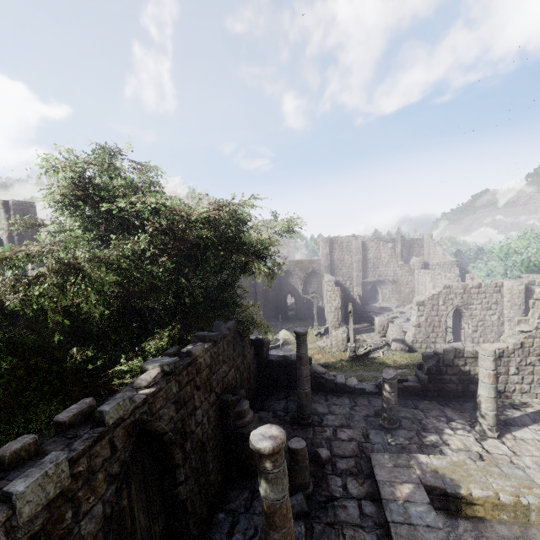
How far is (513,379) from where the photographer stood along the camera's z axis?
40.1 ft

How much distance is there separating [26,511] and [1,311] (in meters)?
7.37

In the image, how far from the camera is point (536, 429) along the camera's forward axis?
10.2 meters

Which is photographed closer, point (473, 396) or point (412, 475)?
point (412, 475)

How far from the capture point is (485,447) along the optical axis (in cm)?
956

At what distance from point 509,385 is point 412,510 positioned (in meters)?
8.98

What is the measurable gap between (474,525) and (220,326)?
899cm

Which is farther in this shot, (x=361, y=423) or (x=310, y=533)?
(x=361, y=423)

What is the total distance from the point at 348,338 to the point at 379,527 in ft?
61.3

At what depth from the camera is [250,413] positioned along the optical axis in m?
9.23

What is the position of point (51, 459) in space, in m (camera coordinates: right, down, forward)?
(-2.74, 2.38, 3.39)

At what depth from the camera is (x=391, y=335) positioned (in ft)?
83.3

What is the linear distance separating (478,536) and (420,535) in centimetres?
196

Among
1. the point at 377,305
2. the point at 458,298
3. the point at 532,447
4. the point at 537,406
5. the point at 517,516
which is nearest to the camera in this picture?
the point at 517,516

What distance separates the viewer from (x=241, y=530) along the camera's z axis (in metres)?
7.08

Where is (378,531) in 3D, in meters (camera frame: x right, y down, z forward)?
(2.74, 6.59, 6.81)

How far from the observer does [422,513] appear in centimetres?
689

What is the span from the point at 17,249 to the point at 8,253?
0.17m

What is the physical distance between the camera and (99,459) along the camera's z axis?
13.4 feet

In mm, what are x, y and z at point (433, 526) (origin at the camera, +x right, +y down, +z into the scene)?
(3961, 6233, 6551)

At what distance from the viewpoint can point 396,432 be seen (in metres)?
10.6

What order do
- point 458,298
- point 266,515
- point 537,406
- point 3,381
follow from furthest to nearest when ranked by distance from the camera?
point 458,298 → point 537,406 → point 3,381 → point 266,515

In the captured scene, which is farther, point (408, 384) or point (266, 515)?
point (408, 384)
